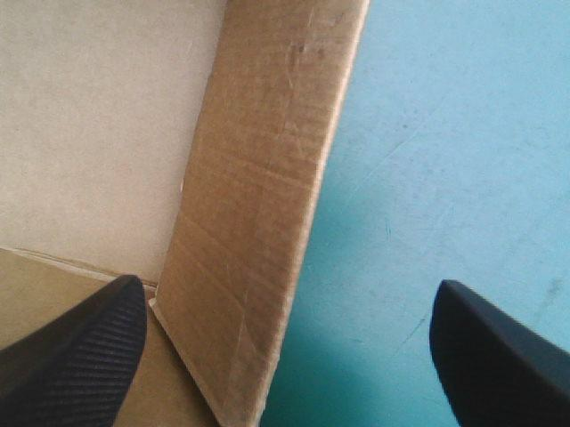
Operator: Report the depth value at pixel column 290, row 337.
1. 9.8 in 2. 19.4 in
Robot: 1
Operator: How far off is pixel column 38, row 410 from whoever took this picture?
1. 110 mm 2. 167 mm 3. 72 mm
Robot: 3
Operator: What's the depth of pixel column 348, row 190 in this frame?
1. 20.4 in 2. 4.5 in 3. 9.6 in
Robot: 3
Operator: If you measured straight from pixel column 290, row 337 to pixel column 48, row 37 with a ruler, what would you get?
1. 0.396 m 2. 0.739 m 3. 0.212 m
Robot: 3
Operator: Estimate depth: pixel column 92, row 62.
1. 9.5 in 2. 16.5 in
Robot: 1
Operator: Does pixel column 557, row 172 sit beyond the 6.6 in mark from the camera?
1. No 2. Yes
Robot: 2
